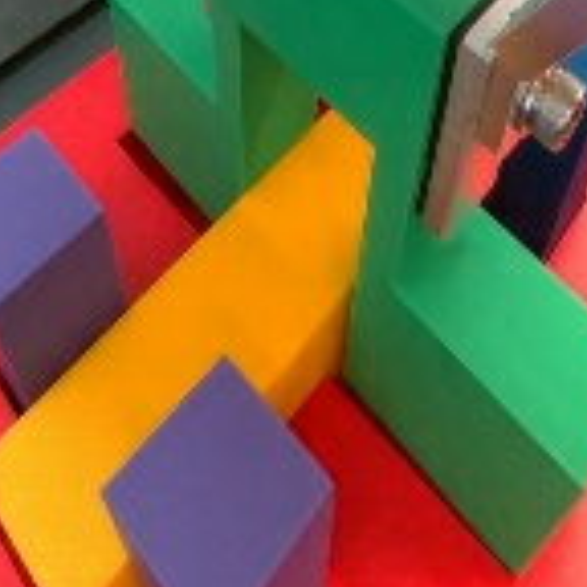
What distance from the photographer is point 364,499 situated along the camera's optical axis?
0.174 meters

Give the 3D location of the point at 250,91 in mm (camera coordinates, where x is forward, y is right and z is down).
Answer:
(161, -11, -39)

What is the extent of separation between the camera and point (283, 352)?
0.160 metres

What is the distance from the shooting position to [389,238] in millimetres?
139

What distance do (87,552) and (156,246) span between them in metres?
0.087

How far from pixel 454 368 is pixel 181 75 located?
0.315 ft

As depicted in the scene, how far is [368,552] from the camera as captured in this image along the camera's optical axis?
0.551 feet

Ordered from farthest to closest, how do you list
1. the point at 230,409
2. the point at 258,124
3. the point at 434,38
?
the point at 258,124, the point at 230,409, the point at 434,38

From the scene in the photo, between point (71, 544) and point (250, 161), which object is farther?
point (250, 161)

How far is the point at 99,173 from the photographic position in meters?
0.222

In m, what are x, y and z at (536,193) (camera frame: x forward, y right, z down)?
(0.188, 0.072, -0.022)

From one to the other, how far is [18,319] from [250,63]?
0.230 feet

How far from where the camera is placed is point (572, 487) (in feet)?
0.428

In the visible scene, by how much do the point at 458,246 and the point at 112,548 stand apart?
0.093 metres

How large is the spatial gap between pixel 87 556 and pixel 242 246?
0.069m

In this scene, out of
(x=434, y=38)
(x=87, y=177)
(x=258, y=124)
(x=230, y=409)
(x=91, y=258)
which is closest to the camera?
(x=434, y=38)

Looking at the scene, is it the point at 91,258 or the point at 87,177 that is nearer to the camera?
the point at 91,258

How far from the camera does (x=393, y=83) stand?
11.5 cm

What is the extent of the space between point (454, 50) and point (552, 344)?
0.201ft

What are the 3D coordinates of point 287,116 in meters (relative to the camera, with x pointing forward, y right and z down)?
(0.180, -0.002, -0.038)

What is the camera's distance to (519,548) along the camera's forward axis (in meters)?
0.155

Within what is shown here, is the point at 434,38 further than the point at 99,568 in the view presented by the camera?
No

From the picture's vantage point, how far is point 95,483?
0.478 feet
